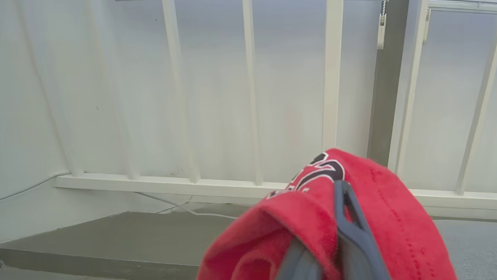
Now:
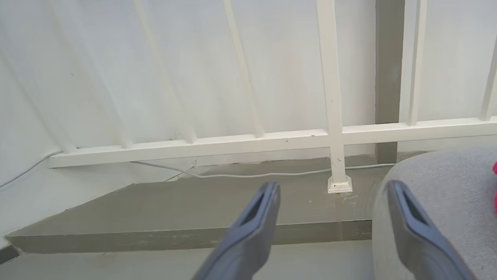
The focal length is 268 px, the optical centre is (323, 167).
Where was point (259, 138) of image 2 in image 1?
[257, 186]
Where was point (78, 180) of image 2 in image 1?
[77, 202]
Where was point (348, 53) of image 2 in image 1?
[346, 120]
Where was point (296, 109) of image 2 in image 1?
[293, 162]
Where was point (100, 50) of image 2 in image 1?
[127, 88]
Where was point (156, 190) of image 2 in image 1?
[149, 221]
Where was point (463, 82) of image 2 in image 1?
[444, 157]
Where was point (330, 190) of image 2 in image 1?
hidden
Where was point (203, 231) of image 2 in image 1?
[189, 268]
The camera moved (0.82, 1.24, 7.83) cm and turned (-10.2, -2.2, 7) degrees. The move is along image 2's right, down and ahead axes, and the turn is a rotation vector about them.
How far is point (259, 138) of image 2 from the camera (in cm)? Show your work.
Match in image 1: (257, 186)
Lens distortion: small
With the camera's turn undone = (257, 186) rotated by (10.2, 2.2, -7) degrees = (268, 146)
Shift in x = 268 - 259 = 9 px, too small to triangulate
Estimated depth: about 72.6 cm
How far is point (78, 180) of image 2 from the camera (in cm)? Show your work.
Match in image 1: (77, 202)
Lens distortion: too large to triangulate
Estimated depth: about 83.6 cm
